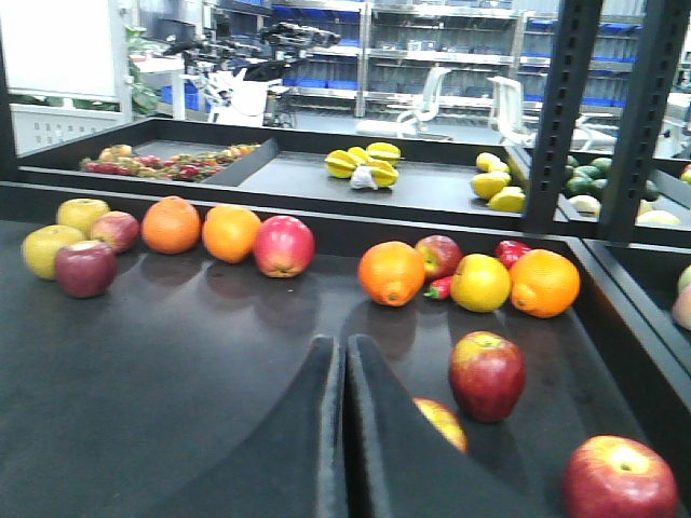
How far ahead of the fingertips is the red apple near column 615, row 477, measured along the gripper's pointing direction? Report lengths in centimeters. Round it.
Around 20 centimeters forward.

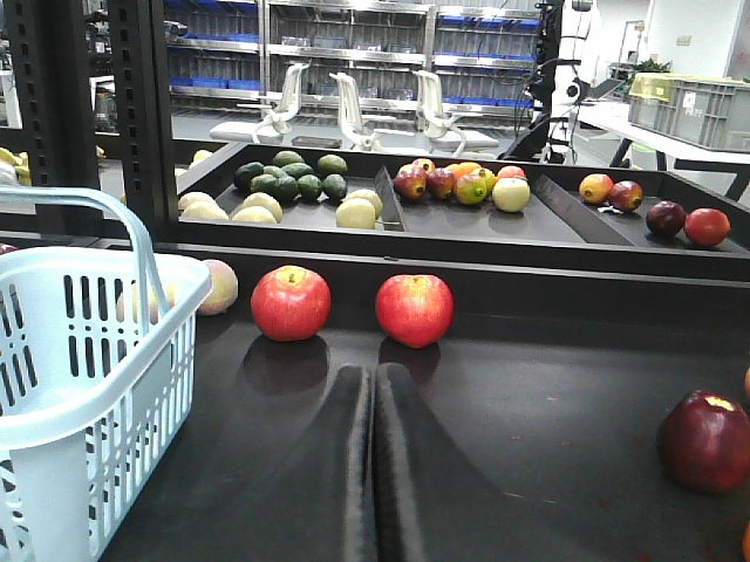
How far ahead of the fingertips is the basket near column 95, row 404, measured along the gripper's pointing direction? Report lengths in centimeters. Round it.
Around 19 centimeters forward.

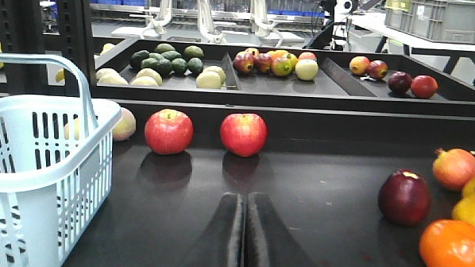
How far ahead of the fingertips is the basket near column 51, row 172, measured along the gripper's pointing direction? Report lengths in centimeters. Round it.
Around 27 centimeters forward.

